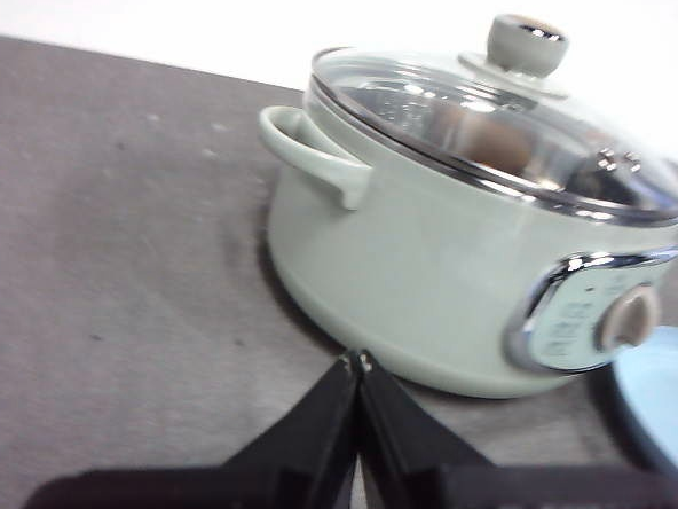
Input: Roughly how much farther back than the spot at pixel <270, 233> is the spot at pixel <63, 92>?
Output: 19.7 cm
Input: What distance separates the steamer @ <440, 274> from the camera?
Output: 24.6 cm
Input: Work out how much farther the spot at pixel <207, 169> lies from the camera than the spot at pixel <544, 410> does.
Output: 15.9 cm
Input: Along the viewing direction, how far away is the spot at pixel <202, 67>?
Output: 73.0 cm
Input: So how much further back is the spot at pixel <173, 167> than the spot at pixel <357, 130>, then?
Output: 20.9 cm
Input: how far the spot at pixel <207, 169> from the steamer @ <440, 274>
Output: 29.6 cm
